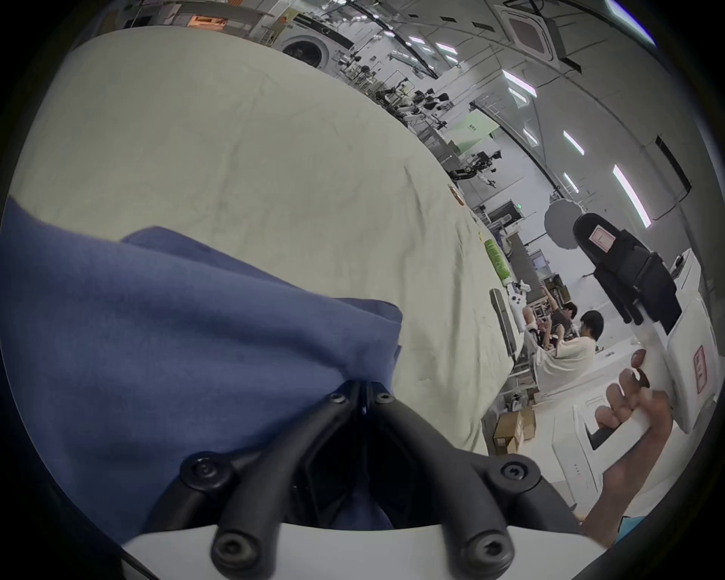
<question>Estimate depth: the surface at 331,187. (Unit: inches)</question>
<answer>~7.9in</answer>
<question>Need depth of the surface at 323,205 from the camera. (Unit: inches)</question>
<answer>~7.1in</answer>
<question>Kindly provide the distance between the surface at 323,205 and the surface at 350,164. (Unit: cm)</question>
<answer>~11.6cm</answer>
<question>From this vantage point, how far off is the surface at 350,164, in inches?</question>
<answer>~9.9in</answer>
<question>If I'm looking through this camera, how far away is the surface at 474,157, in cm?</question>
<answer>~344.6cm</answer>
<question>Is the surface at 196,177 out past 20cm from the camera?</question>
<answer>No</answer>
